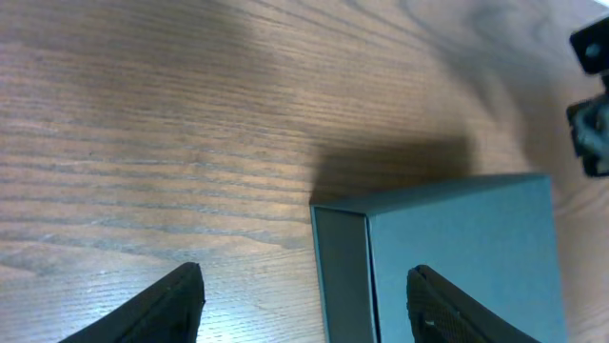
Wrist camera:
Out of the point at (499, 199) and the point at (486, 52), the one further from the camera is the point at (486, 52).
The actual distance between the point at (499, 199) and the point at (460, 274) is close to 7 cm.
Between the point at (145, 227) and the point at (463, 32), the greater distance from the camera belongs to the point at (463, 32).
